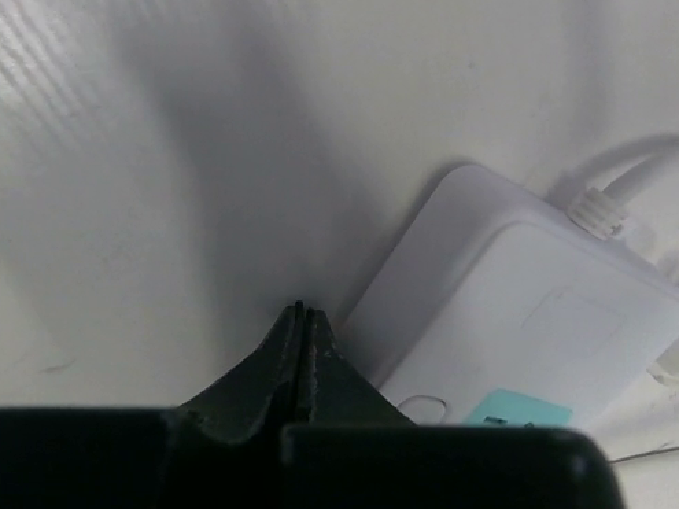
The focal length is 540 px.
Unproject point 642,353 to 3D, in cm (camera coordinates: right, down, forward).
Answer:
(8.4, 2.7, 14.8)

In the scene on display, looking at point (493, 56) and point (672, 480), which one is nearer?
point (493, 56)

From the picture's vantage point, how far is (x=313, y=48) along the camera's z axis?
0.113m

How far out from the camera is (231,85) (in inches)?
4.42

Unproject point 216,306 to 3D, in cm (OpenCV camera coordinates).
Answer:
(-3.3, 1.4, 14.1)

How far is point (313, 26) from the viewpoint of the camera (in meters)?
0.110

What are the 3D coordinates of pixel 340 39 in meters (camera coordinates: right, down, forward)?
(0.000, -0.045, 0.113)

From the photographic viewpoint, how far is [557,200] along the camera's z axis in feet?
0.494

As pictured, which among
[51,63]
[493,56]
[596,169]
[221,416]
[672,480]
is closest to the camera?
[221,416]

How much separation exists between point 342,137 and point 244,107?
0.023 metres

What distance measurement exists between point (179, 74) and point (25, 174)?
0.039 metres

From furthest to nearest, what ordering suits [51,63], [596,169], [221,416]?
[596,169] > [51,63] > [221,416]

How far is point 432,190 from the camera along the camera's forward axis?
139 mm

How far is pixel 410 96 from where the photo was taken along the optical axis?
124mm

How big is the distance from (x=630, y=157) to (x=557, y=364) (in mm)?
61

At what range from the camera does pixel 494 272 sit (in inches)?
4.91

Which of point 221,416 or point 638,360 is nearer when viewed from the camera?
point 221,416

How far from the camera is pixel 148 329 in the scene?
0.140 m

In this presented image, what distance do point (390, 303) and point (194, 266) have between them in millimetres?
51

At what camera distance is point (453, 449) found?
0.111 ft

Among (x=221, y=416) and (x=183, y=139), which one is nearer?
(x=221, y=416)

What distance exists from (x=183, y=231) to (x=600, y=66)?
109 mm

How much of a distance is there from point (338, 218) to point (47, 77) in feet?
0.231
